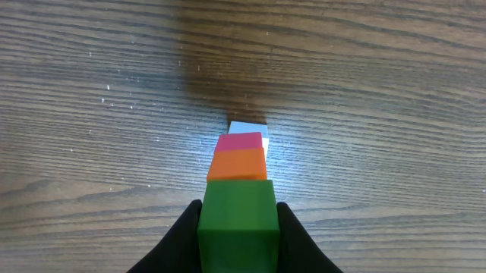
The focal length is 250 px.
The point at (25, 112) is 0.0 cm above the table.
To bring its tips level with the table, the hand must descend 9.1 cm.
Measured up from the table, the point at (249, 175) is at 8.0 cm.
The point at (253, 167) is 7.5 cm above the table.
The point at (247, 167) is 7.5 cm above the table.
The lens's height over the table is 17.2 cm.
